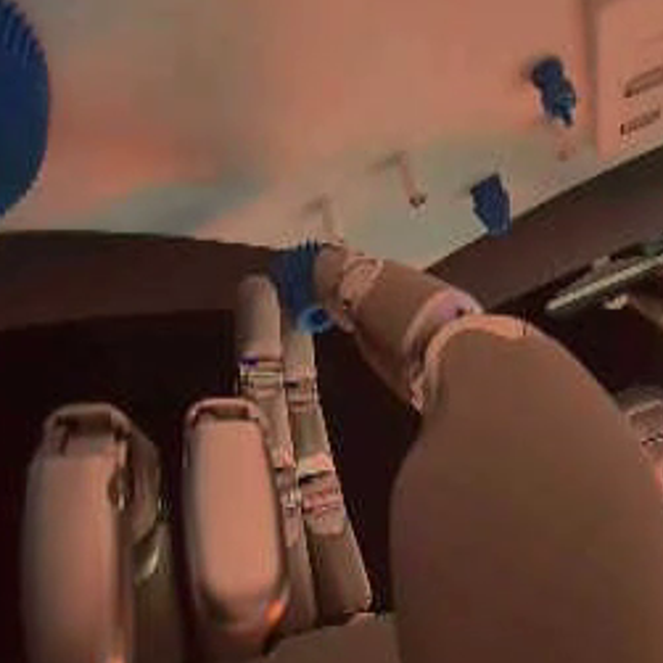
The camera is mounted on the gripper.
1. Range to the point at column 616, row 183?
approx. 0.226 metres
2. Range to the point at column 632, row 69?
approx. 0.103 metres
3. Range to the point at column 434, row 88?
approx. 0.119 metres
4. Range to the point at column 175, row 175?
approx. 0.119 metres
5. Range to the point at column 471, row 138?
approx. 0.153 metres
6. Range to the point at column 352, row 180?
approx. 0.161 metres
